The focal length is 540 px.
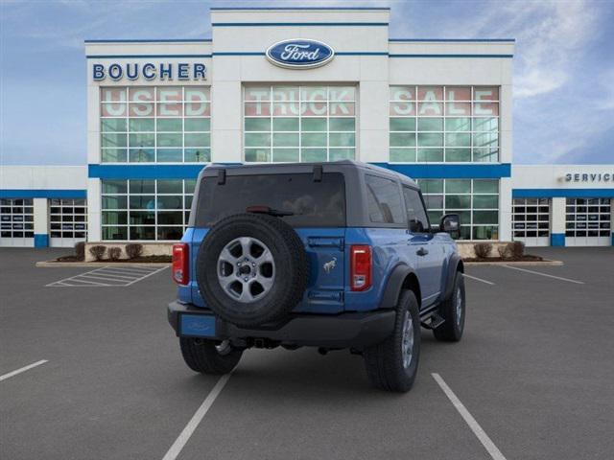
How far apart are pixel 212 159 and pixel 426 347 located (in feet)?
62.7

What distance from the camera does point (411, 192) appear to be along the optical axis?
6445mm

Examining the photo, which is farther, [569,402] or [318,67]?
[318,67]

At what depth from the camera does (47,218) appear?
36938mm

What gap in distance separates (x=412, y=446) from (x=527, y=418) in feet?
3.89

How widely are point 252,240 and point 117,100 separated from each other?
76.6 feet

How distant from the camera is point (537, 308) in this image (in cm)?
1034

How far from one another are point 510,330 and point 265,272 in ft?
17.0

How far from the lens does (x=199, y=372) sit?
5.60 m

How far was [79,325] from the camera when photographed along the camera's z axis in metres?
8.61

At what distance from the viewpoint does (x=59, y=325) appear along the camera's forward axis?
8625 millimetres

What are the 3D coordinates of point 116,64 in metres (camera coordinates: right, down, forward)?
(-8.70, -7.56, 24.70)

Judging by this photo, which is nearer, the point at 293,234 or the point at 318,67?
the point at 293,234

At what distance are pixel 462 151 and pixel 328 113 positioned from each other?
256 inches

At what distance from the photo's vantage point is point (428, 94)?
82.1 feet

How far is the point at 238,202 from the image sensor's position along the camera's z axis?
195 inches

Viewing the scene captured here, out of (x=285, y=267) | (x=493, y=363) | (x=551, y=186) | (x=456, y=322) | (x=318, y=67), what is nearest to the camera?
(x=285, y=267)

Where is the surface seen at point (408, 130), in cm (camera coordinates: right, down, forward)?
(471, -462, 2519)

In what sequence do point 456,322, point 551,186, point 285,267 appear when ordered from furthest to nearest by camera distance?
point 551,186 > point 456,322 > point 285,267

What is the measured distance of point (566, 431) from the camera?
409 cm

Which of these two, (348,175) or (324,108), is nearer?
(348,175)

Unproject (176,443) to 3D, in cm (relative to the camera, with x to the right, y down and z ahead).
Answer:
(-94, 153, 387)

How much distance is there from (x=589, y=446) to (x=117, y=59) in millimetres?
25221
